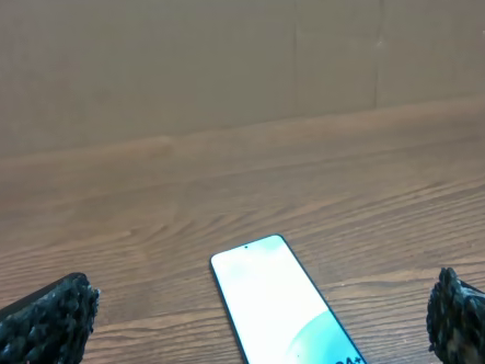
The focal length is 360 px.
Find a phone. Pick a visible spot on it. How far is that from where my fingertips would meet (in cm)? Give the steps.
Where the fingertips would meet: pixel (263, 293), depth ~ 9.5 cm
Phone: pixel (289, 329), depth ~ 26.5 cm
Forward = object depth - fingertip depth = 26.5 - 9.5 = 17.0 cm
Right of the fingertips ~ 1.8 cm
Down from the fingertips ~ 8.7 cm
Total distance = sqrt(forward**2 + right**2 + down**2) = sqrt(17.0**2 + 1.8**2 + 8.7**2) = 19.2 cm
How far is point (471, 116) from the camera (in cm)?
58.6
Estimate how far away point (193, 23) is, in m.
0.544
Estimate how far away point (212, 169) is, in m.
0.500
